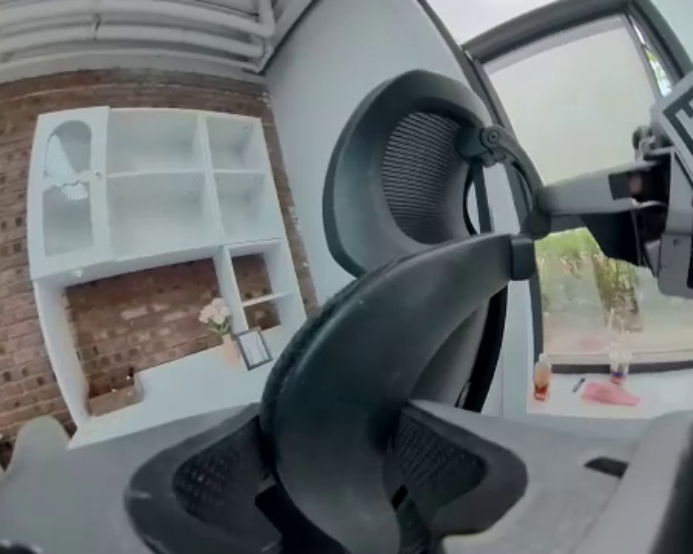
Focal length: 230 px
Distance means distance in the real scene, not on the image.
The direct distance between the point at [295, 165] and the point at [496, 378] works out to 156.9 cm.
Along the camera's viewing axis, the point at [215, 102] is 118.2 cm out.
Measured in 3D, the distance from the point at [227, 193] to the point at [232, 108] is 74.0 cm.
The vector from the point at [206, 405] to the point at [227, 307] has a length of 41.4 cm.
